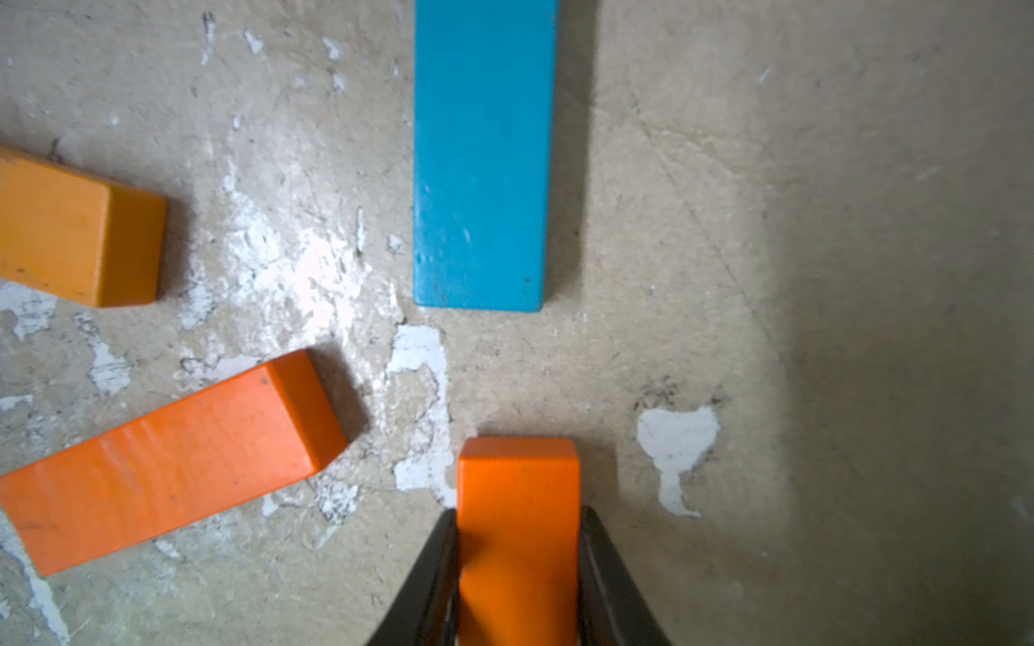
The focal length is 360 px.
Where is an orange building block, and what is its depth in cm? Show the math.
Position in the image: (518, 476)
Opposite edges: (460, 541), (577, 541)
Apparent size = 577 - 460 = 117 px
Physical size ≈ 2.7 cm
Depth = focal length * physical size / apparent size = 360 * 2.7 / 117 = 8.3 cm
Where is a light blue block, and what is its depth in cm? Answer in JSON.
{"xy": [497, 182], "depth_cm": 7.6}
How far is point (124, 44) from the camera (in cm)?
9.2
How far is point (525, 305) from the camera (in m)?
0.08
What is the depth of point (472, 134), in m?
0.07
